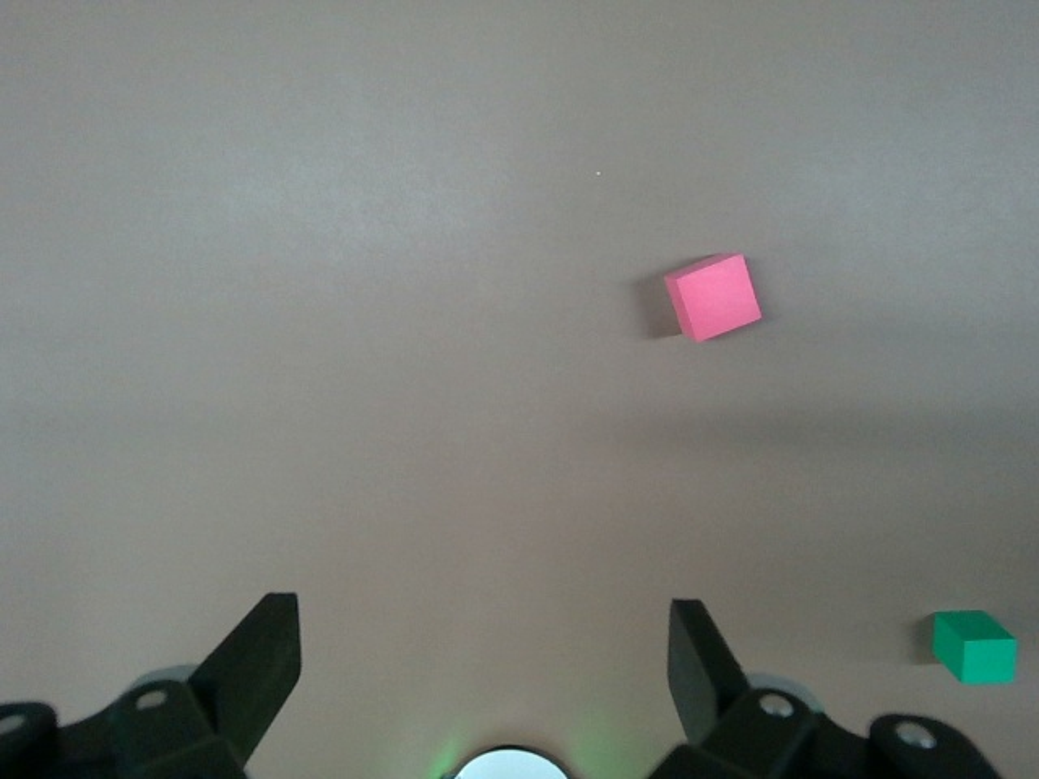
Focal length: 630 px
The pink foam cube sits 543 millimetres from the camera.
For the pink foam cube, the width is 66 millimetres.
